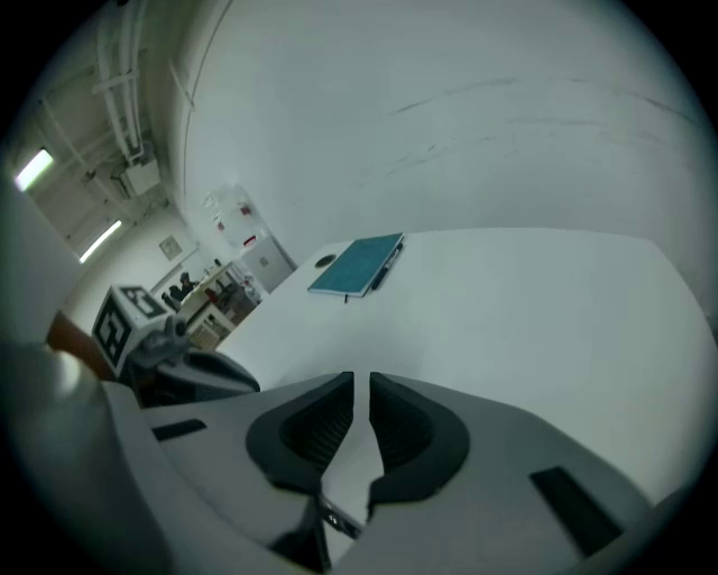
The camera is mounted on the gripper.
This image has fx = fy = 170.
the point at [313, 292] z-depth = 36.7cm.
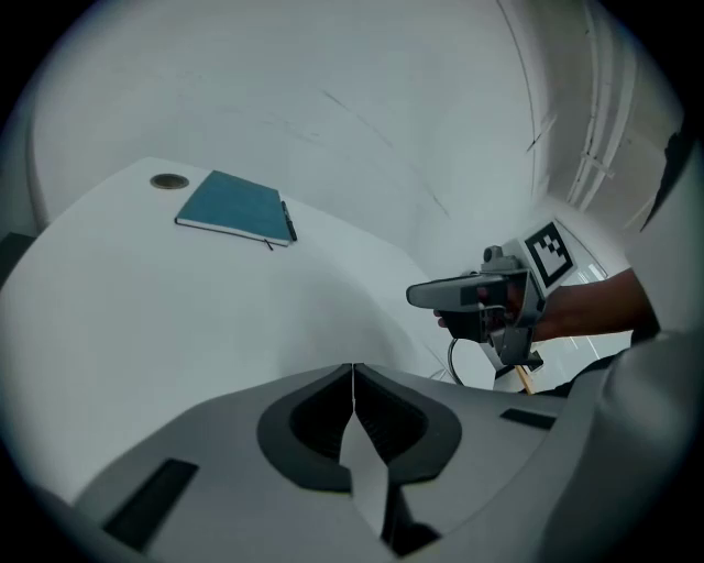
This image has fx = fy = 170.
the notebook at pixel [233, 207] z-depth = 20.7cm.
